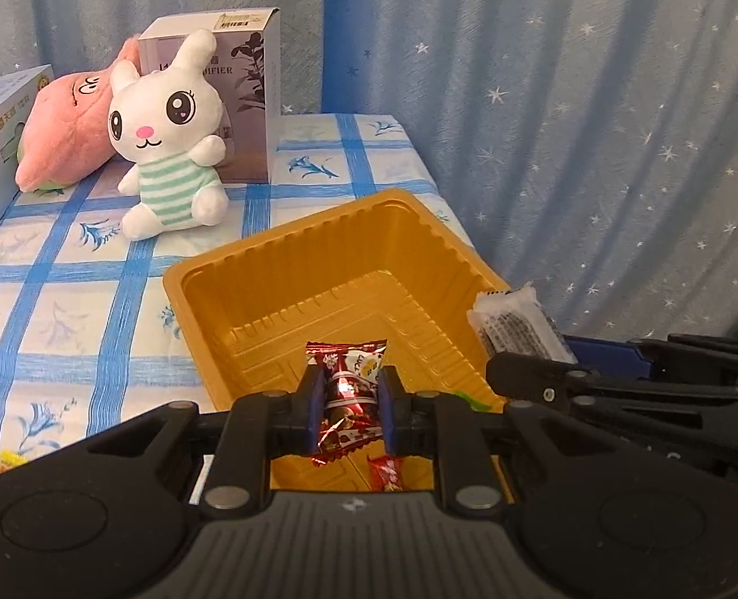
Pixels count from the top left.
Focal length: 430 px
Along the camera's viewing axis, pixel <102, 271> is 35.5 centimetres out.
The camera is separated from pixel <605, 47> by 44.9 centimetres.
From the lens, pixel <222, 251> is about 29.6 centimetres away.
